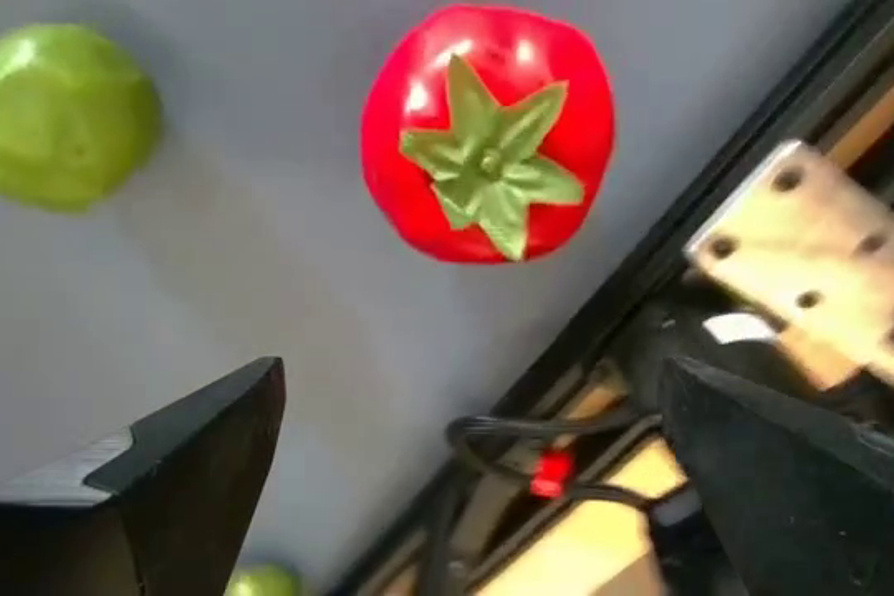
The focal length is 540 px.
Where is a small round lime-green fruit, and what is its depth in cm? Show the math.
Location: (60, 108)
Edges: (17, 199), (99, 34)
Size in pixels = sqrt((99 - 17)^2 + (199 - 34)^2) = 184 px
Real size: about 4.9 cm
Depth = focal length * real size / size in pixels = 540 * 4.9 / 184 = 14.4 cm
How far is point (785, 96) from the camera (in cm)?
18.6
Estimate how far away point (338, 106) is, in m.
0.177
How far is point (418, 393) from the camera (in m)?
0.256
